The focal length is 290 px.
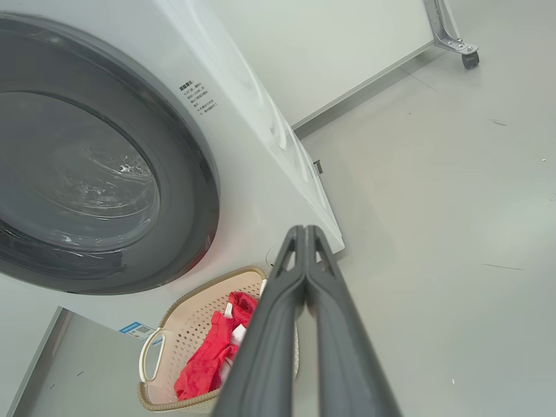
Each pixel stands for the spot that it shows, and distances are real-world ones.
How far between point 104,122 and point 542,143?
0.806 meters

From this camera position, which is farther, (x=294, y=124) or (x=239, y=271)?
(x=294, y=124)

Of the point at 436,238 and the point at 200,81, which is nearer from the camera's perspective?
the point at 200,81

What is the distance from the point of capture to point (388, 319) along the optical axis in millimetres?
490

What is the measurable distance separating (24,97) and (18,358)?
1.070m

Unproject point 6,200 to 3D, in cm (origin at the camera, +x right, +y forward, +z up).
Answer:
(-46.7, 49.8, 1.4)

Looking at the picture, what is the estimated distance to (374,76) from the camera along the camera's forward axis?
998mm

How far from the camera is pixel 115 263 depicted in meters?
0.532

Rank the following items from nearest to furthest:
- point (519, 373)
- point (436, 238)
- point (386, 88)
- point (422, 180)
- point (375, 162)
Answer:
point (519, 373)
point (436, 238)
point (422, 180)
point (375, 162)
point (386, 88)

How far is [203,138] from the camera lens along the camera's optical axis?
1.420 feet

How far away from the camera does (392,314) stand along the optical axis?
492 millimetres

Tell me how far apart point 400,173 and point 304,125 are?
1.763 ft

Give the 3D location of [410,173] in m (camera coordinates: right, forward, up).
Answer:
(0.333, 0.707, 0.090)

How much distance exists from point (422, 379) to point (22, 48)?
2.192 ft

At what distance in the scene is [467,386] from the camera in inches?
14.21

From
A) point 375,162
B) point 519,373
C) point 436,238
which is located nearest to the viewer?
point 519,373

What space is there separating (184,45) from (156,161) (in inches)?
6.12

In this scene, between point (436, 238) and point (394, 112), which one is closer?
point (436, 238)

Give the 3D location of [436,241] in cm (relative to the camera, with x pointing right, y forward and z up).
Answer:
(31.4, 54.1, -6.3)

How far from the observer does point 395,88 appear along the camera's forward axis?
1.022 metres

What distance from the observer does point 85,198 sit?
1.739ft

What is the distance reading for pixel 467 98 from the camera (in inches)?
30.54

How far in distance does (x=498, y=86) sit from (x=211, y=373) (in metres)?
0.979
